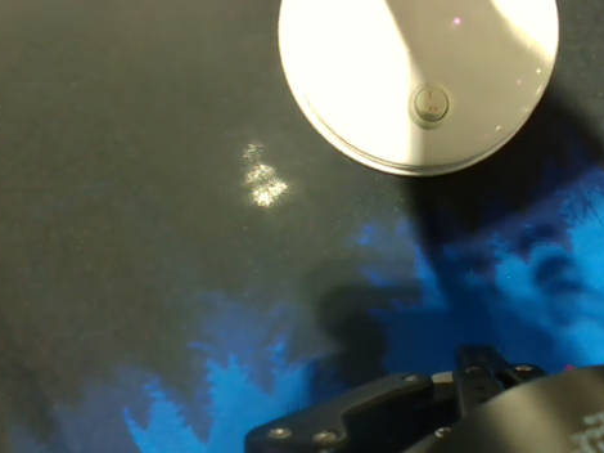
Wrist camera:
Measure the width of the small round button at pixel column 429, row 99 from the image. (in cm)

1.6 cm.

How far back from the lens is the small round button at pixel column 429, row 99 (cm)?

28.2 cm.

